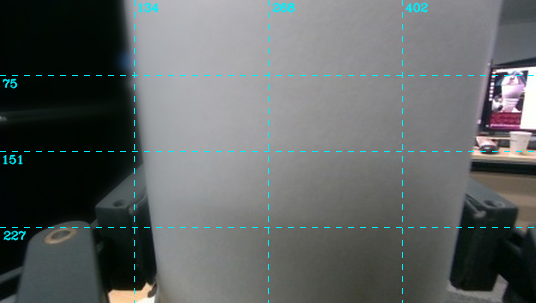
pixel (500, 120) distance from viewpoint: 1.553 m
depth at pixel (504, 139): 1.434 m
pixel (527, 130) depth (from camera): 1.490 m
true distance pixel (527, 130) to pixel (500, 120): 0.130 m
